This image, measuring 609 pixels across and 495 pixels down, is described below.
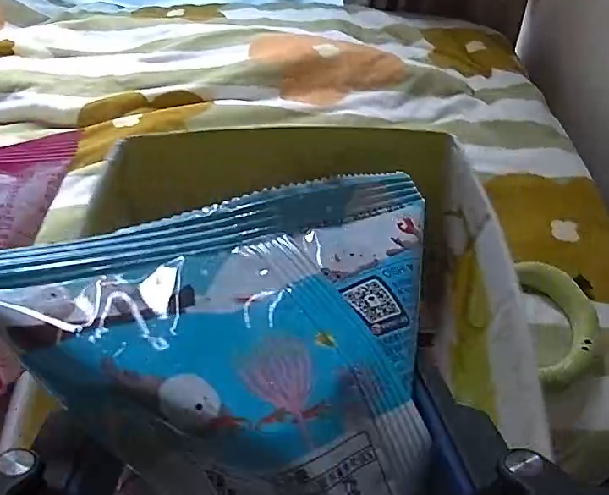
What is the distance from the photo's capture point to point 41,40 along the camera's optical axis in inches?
39.43

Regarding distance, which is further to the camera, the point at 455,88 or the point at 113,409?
the point at 455,88

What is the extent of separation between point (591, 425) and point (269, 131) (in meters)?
0.515

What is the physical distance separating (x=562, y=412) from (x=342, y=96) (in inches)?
25.67

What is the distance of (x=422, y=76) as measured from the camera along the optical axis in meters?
0.943

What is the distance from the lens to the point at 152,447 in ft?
0.233

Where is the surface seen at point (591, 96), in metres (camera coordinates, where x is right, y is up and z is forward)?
(0.631, 0.318, 0.966)

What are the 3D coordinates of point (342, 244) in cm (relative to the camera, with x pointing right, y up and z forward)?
(0.8, 0.1, 10.8)

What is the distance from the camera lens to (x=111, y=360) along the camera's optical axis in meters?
0.069

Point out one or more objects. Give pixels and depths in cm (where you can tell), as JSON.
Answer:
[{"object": "flowered quilt", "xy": [180, 75], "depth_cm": 91.9}, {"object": "green ring", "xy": [567, 329]}, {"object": "blue snack bag", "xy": [256, 371], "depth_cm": 7.7}]

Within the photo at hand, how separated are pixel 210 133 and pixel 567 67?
1.048 m

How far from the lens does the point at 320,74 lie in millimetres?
929

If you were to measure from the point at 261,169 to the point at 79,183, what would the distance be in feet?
1.587

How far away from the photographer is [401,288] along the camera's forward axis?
0.105 m

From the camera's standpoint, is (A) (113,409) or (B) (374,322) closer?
(A) (113,409)

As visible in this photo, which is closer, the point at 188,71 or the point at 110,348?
the point at 110,348

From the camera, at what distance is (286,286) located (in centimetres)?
9.3

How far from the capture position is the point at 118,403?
0.226 feet
